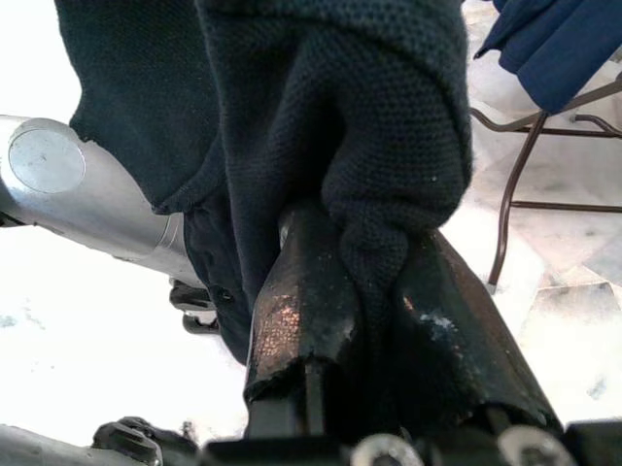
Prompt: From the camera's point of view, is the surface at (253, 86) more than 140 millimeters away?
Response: no

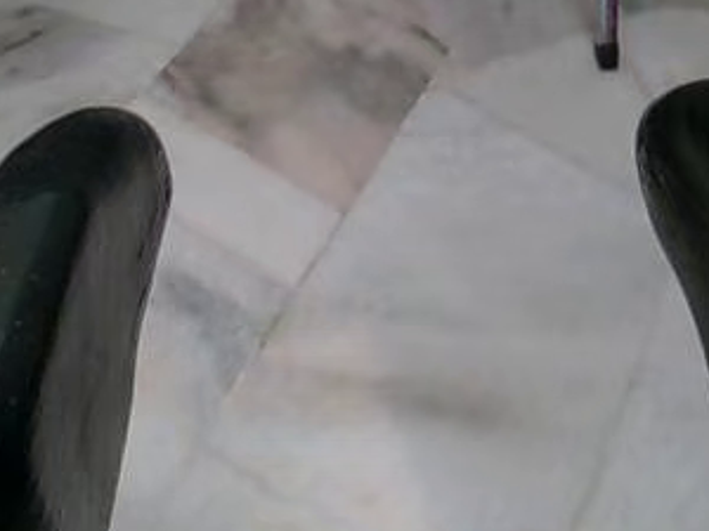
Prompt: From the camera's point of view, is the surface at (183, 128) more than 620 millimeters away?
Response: yes

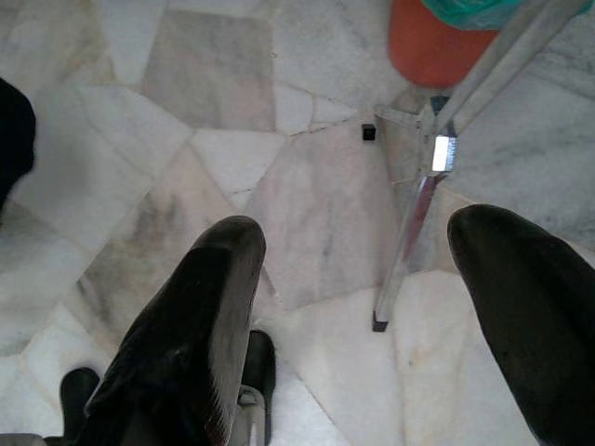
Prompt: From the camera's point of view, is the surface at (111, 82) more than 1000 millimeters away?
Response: no

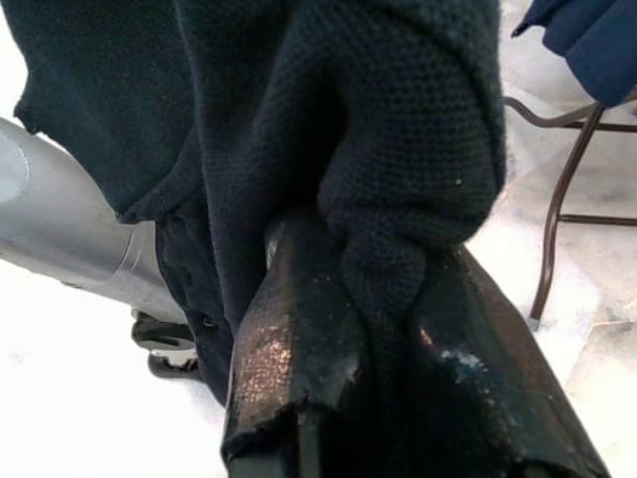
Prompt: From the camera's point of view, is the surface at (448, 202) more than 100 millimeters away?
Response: no

